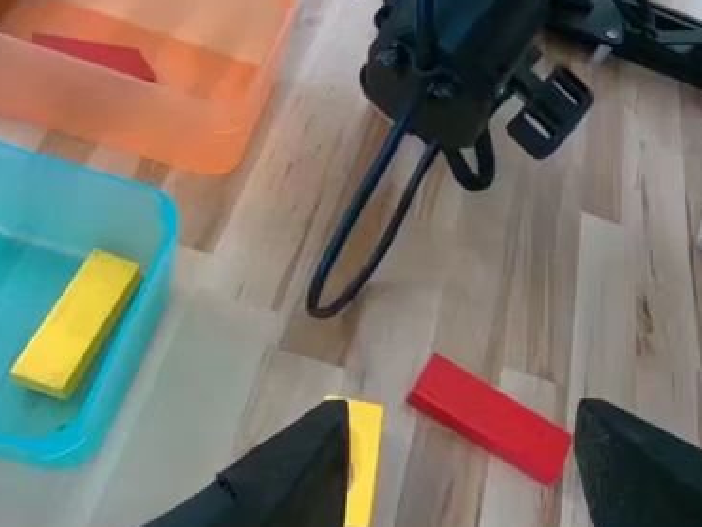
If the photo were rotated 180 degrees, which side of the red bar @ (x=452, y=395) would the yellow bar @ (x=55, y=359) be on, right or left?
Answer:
right
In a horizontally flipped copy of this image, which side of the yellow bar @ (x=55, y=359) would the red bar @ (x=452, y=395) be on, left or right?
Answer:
left
